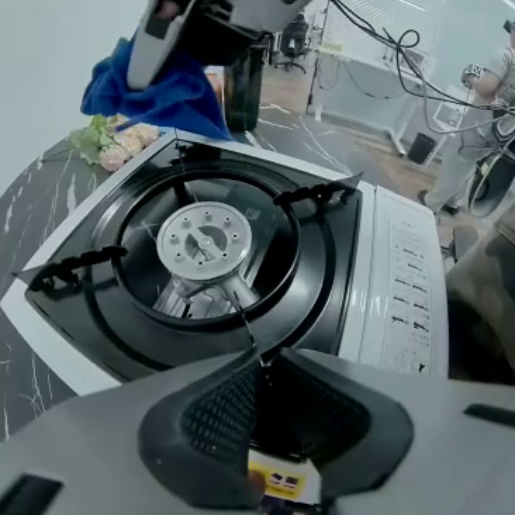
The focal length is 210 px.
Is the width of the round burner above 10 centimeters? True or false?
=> False.
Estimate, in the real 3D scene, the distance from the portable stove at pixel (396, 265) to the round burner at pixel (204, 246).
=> 14.3 centimeters or so.
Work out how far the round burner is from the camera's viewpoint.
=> That's 15.0 centimeters.
